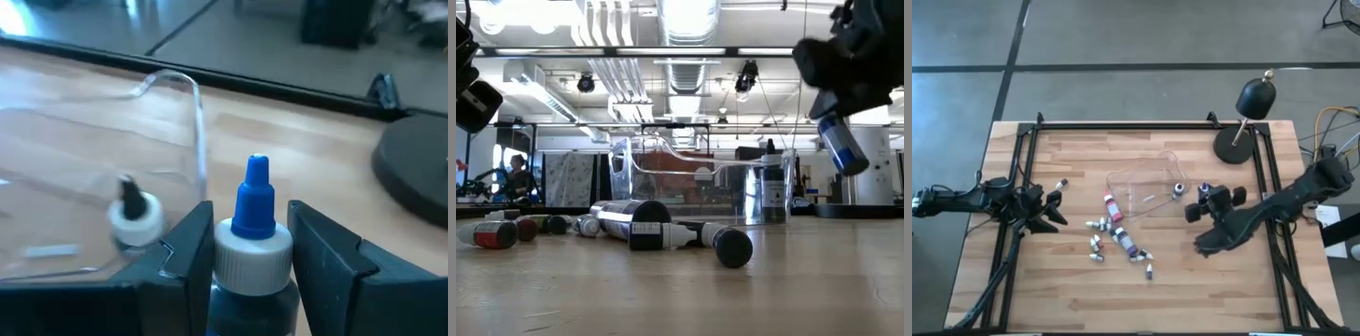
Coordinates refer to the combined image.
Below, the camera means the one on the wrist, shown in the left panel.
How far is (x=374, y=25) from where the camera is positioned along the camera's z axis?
264.9cm

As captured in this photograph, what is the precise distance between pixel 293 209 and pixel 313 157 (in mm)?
264

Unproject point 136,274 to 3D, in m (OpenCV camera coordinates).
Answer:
(-0.017, 0.020, 0.060)

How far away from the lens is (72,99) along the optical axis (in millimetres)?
421

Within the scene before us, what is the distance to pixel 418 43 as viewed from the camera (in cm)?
265.0

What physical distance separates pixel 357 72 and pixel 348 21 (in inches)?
18.10

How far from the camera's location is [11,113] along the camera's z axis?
39.7cm

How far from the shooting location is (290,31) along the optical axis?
2.76 m

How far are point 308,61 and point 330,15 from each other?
42.2cm

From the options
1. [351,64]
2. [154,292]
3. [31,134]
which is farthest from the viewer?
[351,64]

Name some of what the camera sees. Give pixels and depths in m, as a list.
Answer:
- blue food coloring bottle (252, 233): 0.090 m

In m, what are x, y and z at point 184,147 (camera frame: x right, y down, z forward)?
(-0.046, -0.023, 0.355)

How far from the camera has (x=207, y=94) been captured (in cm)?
43.5

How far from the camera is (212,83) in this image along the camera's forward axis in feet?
1.46

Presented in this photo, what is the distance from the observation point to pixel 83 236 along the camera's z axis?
272 mm

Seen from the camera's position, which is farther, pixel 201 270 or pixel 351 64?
pixel 351 64

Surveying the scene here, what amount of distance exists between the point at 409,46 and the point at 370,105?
2.77 metres

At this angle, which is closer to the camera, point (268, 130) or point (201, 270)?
point (201, 270)
